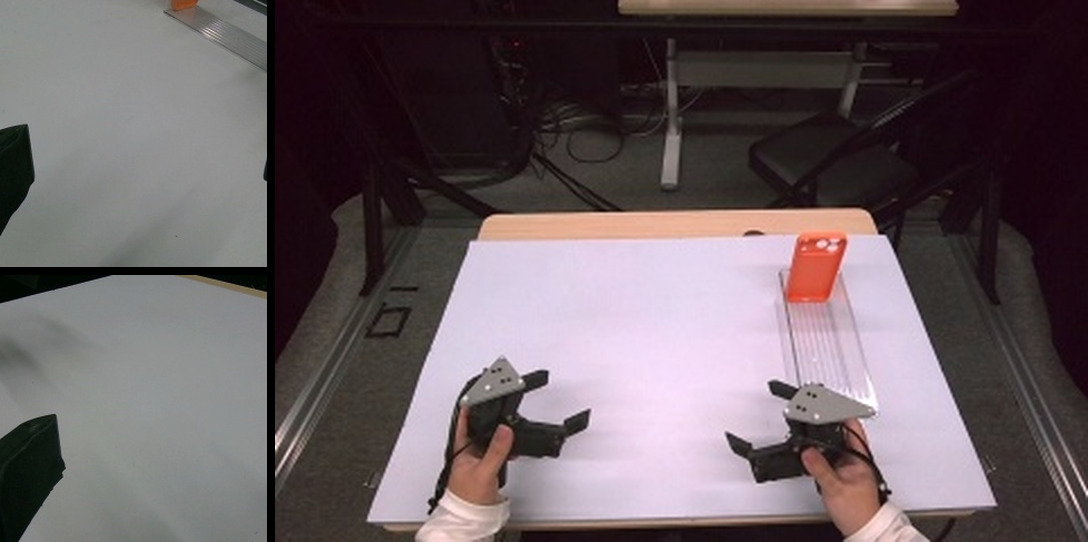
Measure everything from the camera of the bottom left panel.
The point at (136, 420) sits 8.5in from the camera.
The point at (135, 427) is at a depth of 8.3in.
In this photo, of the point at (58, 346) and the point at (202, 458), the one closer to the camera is the point at (202, 458).
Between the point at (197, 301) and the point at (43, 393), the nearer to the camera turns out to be the point at (43, 393).
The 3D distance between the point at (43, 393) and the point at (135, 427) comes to 4.3in.
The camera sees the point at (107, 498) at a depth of 6.5in.
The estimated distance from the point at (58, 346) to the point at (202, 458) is 9.6in.
